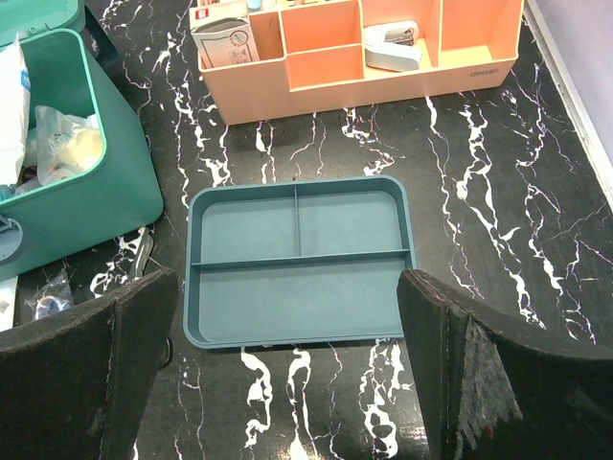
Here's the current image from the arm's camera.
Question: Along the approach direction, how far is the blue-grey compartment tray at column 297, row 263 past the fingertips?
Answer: 13.5 centimetres

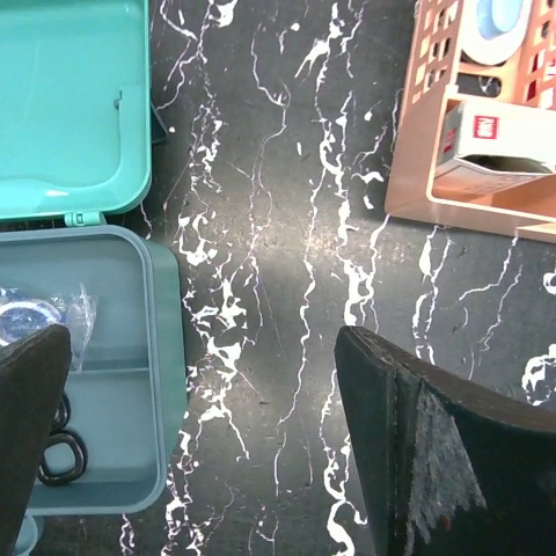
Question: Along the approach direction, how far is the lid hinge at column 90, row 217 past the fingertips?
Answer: 9.9 centimetres

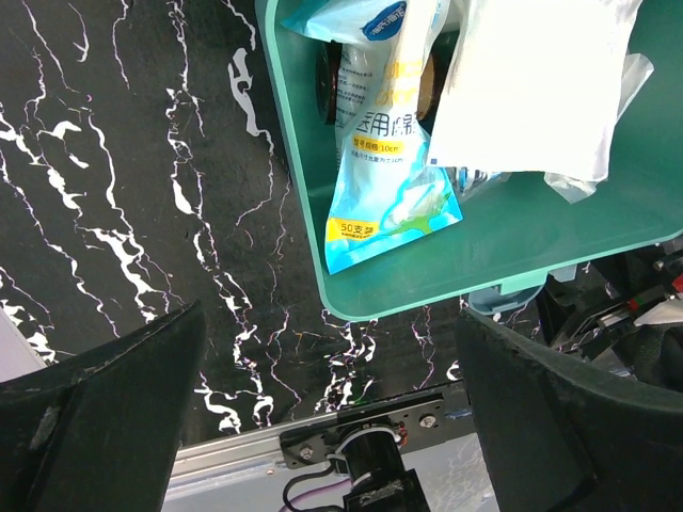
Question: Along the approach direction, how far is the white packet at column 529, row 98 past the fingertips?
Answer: 10.6 centimetres

